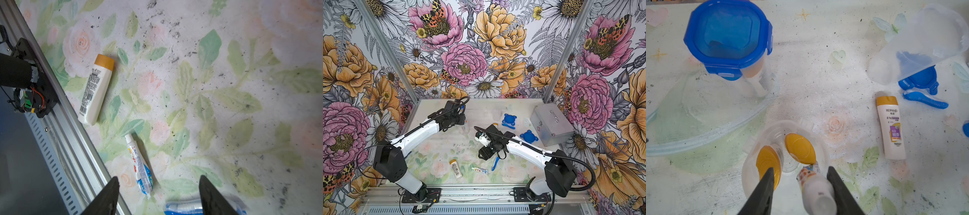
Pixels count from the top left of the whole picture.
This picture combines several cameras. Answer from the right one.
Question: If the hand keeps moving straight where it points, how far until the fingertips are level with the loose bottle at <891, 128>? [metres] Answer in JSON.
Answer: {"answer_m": 0.149}

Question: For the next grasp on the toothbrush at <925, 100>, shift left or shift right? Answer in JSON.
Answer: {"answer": "right"}

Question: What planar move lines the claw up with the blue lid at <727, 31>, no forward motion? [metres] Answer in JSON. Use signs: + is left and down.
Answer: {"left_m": 0.084, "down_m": -0.084}

